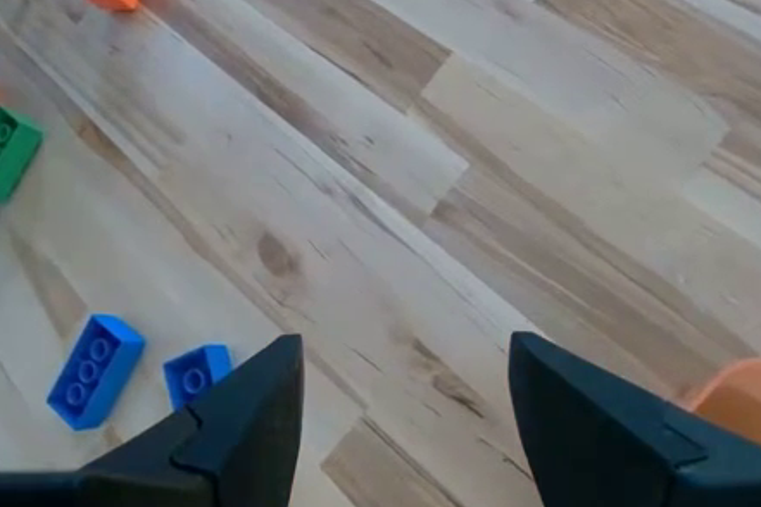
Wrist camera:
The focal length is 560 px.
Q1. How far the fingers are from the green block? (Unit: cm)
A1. 40.7 centimeters

